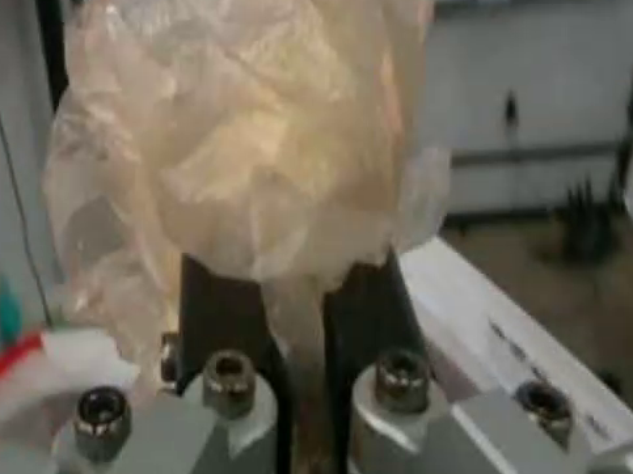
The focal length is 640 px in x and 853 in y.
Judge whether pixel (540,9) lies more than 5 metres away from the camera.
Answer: no
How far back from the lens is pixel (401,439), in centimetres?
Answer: 9.3 centimetres
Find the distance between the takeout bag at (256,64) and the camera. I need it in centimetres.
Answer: 11.3 centimetres
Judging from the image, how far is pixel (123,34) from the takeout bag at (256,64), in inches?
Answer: 1.1 inches
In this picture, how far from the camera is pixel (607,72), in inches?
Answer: 121.4 inches
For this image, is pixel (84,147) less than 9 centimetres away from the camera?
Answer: no
